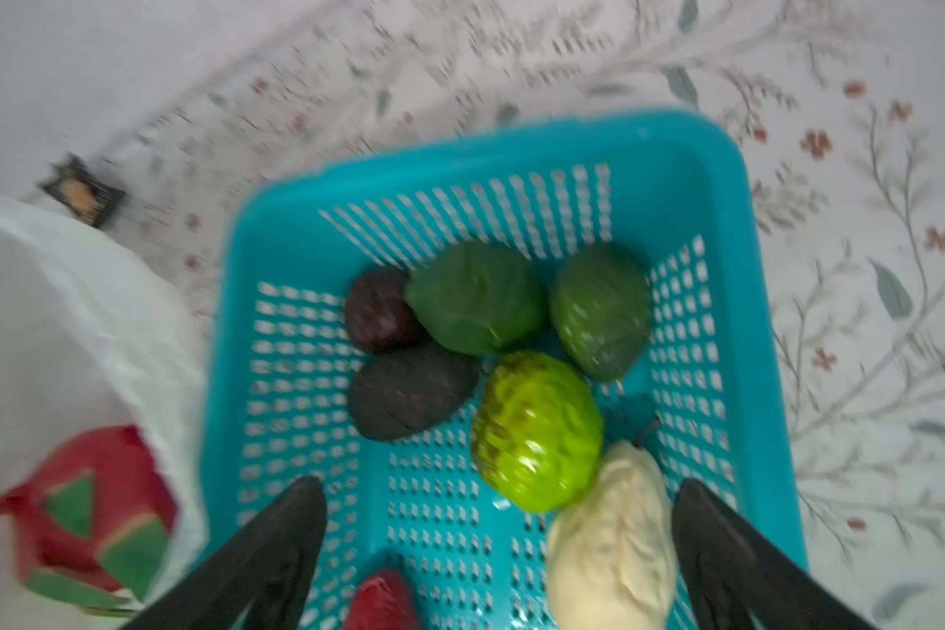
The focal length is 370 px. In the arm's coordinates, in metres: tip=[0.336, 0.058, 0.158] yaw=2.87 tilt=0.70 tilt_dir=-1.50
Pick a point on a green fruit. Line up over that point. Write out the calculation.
Green fruit: at (538, 423)
Spot straight below the gripper: (551, 442)
Gap right in the picture: about -0.006 m
Gap up in the picture: about 0.008 m
Picture right, in the arm's axes = (cos(yaw), sin(yaw)) = (cos(2.87), sin(2.87)) = (-0.963, 0.268)
Picture up, in the arm's axes = (-sin(yaw), cos(yaw)) = (-0.268, -0.963)
Move = gap right * picture right + gap up * picture up = -0.006 * (-0.963, 0.268) + 0.008 * (-0.268, -0.963) = (0.004, -0.009) m
New position = tip + move = (0.336, 0.058) + (0.004, -0.009) = (0.340, 0.049) m
Length of the move = sqrt(0.004^2 + (-0.009)^2) = 0.010 m
Already lined up (within 0.02 m)? 0.010 < 0.02, so yes
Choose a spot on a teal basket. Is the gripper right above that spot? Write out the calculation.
Teal basket: at (638, 179)
Spot straight below the gripper: (551, 442)
Gap right in the picture: about 0.046 m
Gap up in the picture: about 0.115 m
Picture right, in the arm's axes = (cos(yaw), sin(yaw)) = (cos(2.87), sin(2.87)) = (-0.963, 0.268)
Picture up, in the arm's axes = (-sin(yaw), cos(yaw)) = (-0.268, -0.963)
Move = gap right * picture right + gap up * picture up = 0.046 * (-0.963, 0.268) + 0.115 * (-0.268, -0.963) = (-0.075, -0.098) m
New position = tip + move = (0.336, 0.058) + (-0.075, -0.098) = (0.261, -0.040) m
Length of the move = sqrt((-0.075)^2 + (-0.098)^2) = 0.123 m
Lined up (within 0.02 m)? 0.123 >= 0.02, so no
